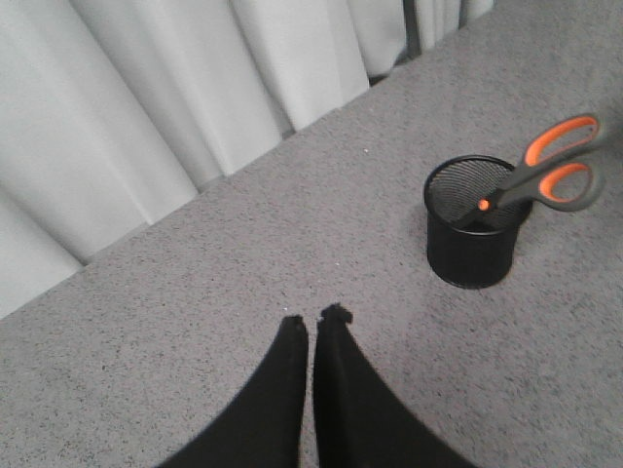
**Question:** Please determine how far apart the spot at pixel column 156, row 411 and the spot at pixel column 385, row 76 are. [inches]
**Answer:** About 21.0 inches apart.

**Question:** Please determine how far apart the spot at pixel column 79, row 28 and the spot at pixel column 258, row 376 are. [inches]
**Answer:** About 16.2 inches apart.

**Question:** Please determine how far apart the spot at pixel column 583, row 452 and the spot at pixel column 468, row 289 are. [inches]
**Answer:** About 6.2 inches apart.

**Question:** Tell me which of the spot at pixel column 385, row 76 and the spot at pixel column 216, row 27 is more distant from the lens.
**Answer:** The spot at pixel column 385, row 76 is farther.

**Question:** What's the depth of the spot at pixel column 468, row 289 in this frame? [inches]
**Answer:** It's roughly 18.4 inches from the lens.

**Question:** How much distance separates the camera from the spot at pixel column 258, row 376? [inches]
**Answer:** Roughly 3.3 inches from the viewpoint.

